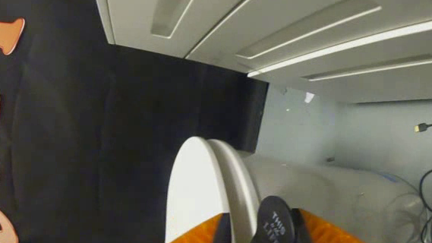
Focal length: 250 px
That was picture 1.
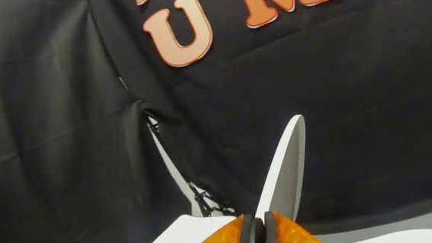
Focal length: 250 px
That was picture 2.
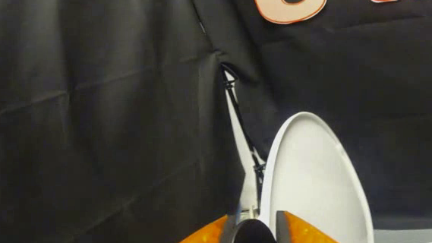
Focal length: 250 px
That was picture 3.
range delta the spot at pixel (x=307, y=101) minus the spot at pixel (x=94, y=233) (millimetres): 438
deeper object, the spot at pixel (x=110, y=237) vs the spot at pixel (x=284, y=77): spot at pixel (x=284, y=77)
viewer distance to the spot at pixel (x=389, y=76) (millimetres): 736
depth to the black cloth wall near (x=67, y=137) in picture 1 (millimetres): 832
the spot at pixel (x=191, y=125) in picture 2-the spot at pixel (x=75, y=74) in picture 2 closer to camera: spot at pixel (x=75, y=74) in picture 2
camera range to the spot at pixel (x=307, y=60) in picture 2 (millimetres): 858
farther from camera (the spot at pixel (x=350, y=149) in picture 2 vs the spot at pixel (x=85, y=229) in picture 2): spot at pixel (x=350, y=149) in picture 2
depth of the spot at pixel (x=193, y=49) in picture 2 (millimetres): 1031
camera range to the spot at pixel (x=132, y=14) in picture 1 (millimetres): 235
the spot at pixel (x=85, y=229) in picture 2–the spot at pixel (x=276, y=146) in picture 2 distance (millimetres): 885
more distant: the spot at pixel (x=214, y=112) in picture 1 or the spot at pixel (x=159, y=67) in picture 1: spot at pixel (x=214, y=112) in picture 1
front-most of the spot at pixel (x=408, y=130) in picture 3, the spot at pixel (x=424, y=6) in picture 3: spot at pixel (x=424, y=6) in picture 3
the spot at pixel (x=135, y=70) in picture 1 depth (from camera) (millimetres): 884
